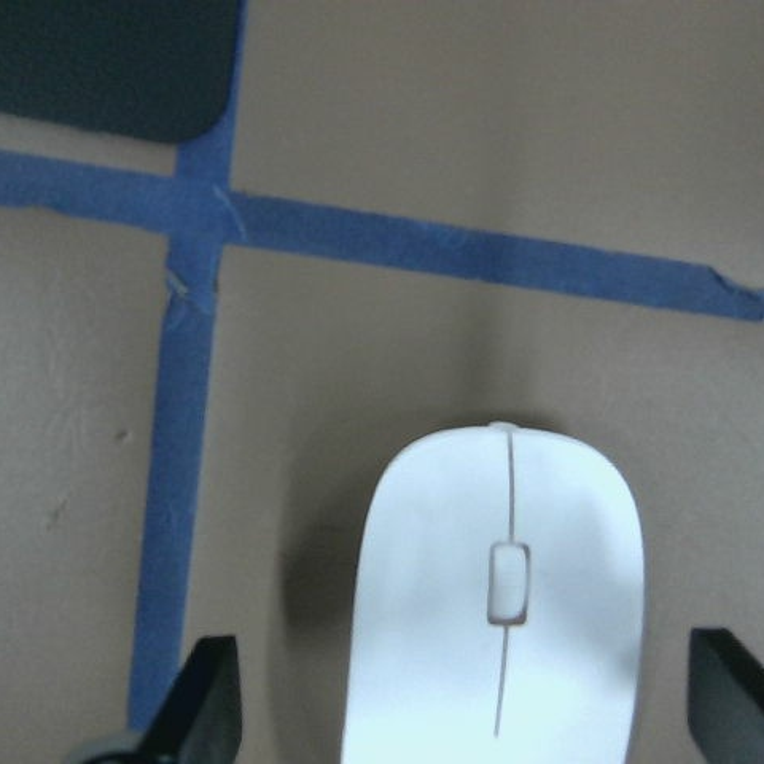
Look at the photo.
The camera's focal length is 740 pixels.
Question: How close are the fingertips to the white mouse located at 494,605, distance-wise, in centimetres?
Answer: 2.6

